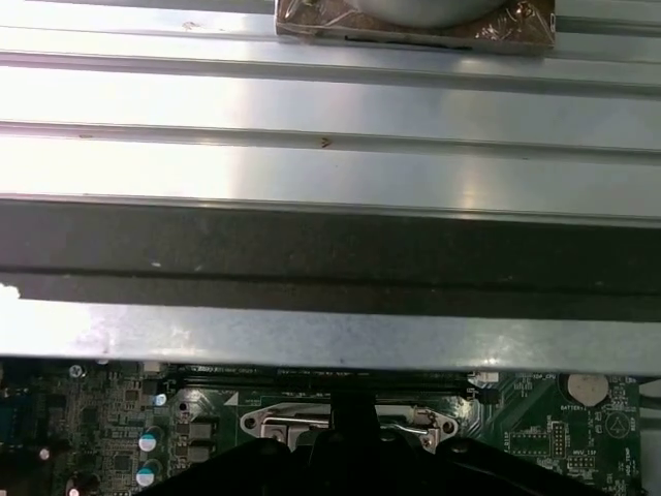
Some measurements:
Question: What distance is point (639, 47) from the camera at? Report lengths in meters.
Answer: 0.24 m

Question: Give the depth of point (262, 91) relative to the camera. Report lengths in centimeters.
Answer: 23 cm

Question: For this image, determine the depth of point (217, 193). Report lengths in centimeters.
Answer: 23 cm

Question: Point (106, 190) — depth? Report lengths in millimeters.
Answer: 221 mm

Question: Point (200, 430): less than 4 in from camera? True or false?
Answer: false

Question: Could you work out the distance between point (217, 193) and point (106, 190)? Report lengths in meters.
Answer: 0.06 m

